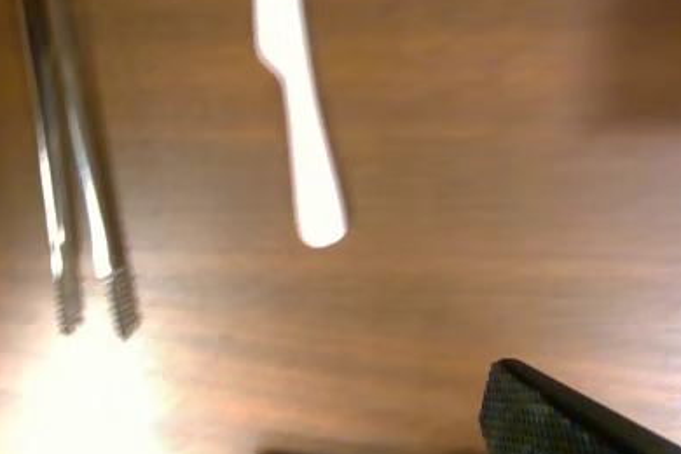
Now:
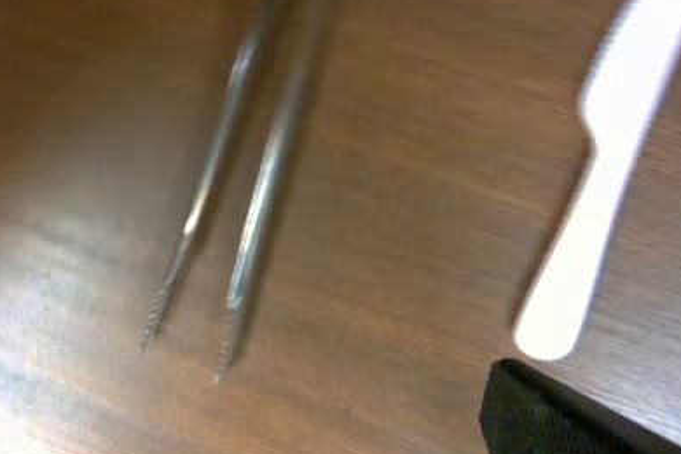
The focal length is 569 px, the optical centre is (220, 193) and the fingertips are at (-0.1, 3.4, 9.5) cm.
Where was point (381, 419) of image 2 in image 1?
[253, 335]
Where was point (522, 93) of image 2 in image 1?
[223, 59]
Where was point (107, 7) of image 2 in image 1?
out of view
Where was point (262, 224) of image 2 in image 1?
[99, 211]
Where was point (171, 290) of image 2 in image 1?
[71, 285]
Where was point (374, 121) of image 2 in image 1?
[145, 115]
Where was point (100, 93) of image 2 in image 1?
out of view
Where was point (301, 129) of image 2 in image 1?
[99, 138]
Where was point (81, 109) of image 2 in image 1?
out of view
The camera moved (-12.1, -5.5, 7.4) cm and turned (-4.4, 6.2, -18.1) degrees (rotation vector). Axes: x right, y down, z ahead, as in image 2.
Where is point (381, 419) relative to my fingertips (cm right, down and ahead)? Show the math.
In image 1: (253, 335)
Lens distortion: small
Corrected for the turn = (253, 335) rotated by (4.4, -6.2, 18.1) degrees = (154, 284)
Parallax in x = 154 − 381 = -227 px
Pixels from centre = 154 − 220 = -66 px
Depth = (focal length × move right − pixels from centre × move ahead) / parallax = (569 × (-12.1) − (-66) × 7.4) / (-227) = (-6884.9 − (-488.4)) / (-227) = -6396.5 / (-227) = 28.2 cm
Right of the camera = (x − centre x) × depth / focal length = (381 − 220) × 28.2 / 569 = 8.0 cm
Down from the camera = (y − centre y) × depth / focal length = (419 − 193) × 28.2 / 569 = 11.2 cm
From the fingertips = (right, down, depth) − fingertips = (8.0, 11.2, 28.2) − (-0.1, 3.4, 9.5) = (8.1, 7.8, 18.7) cm
If I closed now, would that point be between the fingertips? no
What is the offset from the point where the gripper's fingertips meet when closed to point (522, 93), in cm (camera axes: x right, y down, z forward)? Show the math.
In image 1: (223, 59)
Lens distortion: small
Corrected for the turn = (223, 59) rotated by (4.4, -6.2, 18.1) degrees = (211, 10)
Parallax in x = 211 − 522 = -311 px
Pixels from centre = 211 − 220 = -9 px
Depth = (focal length × move right − pixels from centre × move ahead) / parallax = (569 × (-12.1) − (-9) × 7.4) / (-311) = (-6884.9 − (-66.6)) / (-311) = -6818.3 / (-311) = 21.9 cm
Right of the camera = (x − centre x) × depth / focal length = (522 − 220) × 21.9 / 569 = 11.6 cm
Down from the camera = (y − centre y) × depth / focal length = (93 − 193) × 21.9 / 569 = -3.8 cm
From the fingertips = (right, down, depth) − fingertips = (11.6, -3.8, 21.9) − (-0.1, 3.4, 9.5) = (11.7, -7.2, 12.4) cm
If I closed now, would that point be between the fingertips? no
